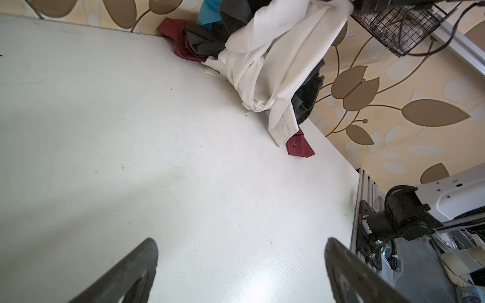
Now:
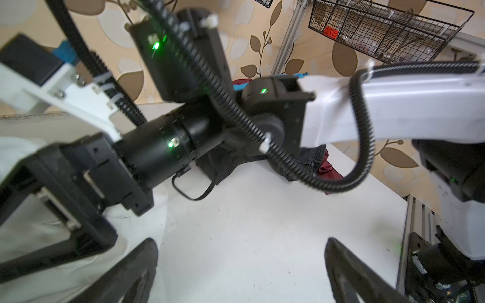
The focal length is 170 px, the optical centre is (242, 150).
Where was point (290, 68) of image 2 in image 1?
hidden
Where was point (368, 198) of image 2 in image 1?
[333, 170]
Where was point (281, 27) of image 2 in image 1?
out of view
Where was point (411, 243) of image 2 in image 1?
[361, 209]
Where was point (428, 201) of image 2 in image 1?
[372, 174]
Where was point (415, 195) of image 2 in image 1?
[365, 168]
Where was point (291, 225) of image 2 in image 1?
[272, 196]
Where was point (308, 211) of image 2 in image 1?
[286, 181]
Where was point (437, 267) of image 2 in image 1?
[380, 228]
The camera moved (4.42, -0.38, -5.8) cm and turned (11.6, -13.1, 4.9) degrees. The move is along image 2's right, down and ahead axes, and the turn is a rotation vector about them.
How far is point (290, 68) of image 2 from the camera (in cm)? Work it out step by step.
Match in image 1: hidden, so can't triangulate
Estimated depth ≈ 82.5 cm
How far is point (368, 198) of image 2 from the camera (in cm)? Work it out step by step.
Match in image 1: (333, 170)
Lens distortion: small
With the camera's turn undone = (333, 170) rotated by (-11.6, 13.1, -4.9) degrees = (401, 202)
Parallax in x = 401 - 368 = 33 px
Pixels from centre = 401 - 242 = 159 px
Depth = (focal length × move right - pixels from centre × move ahead) / parallax = (170 × 4.42 - 159 × (-5.8)) / 33 = (751.4 - (-922.2)) / 33 = 1673.6 / 33 = 50.7 cm
